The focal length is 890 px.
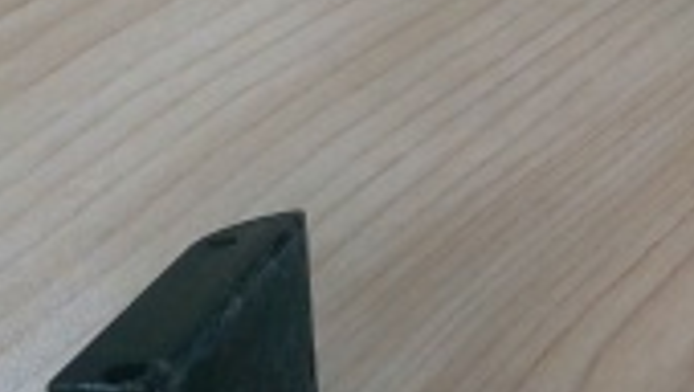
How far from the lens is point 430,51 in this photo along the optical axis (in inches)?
6.32

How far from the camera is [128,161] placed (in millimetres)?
147

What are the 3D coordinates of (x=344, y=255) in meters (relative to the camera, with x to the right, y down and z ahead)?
(0.000, 0.009, 0.136)

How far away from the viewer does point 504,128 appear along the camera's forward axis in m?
0.150

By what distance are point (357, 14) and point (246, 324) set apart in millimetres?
97

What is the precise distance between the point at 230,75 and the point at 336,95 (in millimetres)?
18

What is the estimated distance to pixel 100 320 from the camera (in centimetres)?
13.1

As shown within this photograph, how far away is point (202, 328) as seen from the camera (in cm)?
7.3

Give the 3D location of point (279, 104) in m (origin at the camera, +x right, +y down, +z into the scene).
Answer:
(-0.010, -0.015, 0.153)

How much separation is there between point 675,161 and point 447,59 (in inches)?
1.75

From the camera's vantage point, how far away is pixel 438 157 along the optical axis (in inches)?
5.78

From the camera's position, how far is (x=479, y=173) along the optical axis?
14.5 centimetres

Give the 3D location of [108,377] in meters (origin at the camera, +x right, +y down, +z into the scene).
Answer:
(-0.017, 0.013, 0.068)

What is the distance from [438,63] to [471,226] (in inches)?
1.36

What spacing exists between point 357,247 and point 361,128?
2.3 centimetres

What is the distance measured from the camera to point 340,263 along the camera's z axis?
5.33 inches

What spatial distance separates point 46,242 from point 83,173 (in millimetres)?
13

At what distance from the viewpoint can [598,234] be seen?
0.138 meters
